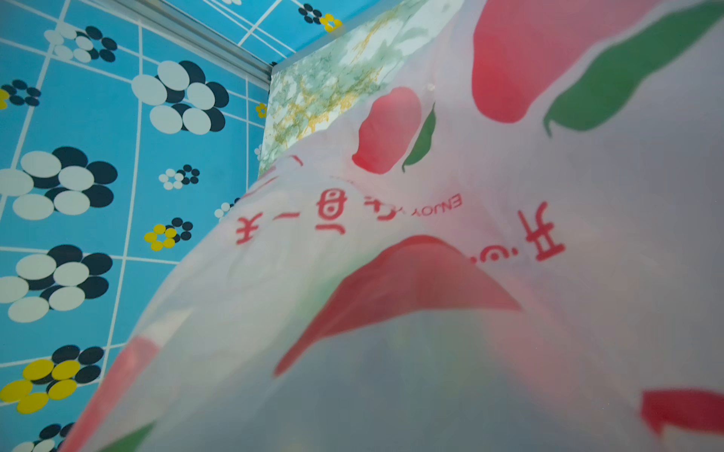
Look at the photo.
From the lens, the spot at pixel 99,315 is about 42.2 cm away.
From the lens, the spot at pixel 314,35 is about 45.0 cm away.
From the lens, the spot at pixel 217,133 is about 52.9 cm away.
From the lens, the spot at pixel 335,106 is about 37.0 cm away.
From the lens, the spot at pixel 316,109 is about 39.9 cm away.
